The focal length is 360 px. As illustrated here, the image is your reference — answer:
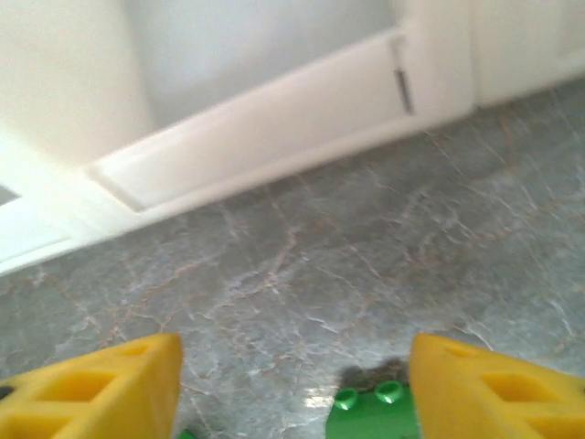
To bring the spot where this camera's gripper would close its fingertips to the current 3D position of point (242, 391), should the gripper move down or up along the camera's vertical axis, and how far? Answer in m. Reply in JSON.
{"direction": "down", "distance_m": 0.039}

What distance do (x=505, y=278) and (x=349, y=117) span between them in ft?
0.246

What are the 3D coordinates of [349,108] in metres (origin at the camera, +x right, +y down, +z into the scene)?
(0.013, -0.027, 0.089)

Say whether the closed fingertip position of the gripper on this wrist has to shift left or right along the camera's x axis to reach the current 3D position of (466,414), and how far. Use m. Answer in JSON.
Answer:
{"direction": "right", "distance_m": 0.031}

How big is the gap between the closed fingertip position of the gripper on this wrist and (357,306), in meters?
0.045

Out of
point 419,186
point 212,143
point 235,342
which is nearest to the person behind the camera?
point 212,143

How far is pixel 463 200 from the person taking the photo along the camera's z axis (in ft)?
0.387

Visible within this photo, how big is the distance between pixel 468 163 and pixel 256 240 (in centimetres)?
8.2

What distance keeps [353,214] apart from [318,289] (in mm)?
32

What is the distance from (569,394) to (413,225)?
68 mm

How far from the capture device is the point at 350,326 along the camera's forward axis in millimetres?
134

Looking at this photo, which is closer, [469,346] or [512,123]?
[469,346]

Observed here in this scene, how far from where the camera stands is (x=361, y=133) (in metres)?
0.095

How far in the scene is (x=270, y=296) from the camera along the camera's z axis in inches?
5.63

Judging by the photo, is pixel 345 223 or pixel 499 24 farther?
pixel 345 223

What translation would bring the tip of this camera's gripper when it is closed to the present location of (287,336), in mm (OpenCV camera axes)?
(-4, 12, 49)

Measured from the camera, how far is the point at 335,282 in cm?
13.4

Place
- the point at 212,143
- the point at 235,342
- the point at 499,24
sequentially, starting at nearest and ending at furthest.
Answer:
the point at 499,24 → the point at 212,143 → the point at 235,342

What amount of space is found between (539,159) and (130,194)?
128 millimetres

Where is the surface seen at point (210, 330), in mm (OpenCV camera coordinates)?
(-37, 49, 153)

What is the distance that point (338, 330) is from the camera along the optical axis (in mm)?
135

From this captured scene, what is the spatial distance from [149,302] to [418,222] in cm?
12.2

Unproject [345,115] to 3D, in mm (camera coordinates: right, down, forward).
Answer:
(12, -26, 91)

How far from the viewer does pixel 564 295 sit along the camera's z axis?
0.364 feet

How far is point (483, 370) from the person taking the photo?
0.071m

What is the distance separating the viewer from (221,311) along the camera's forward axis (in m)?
0.151
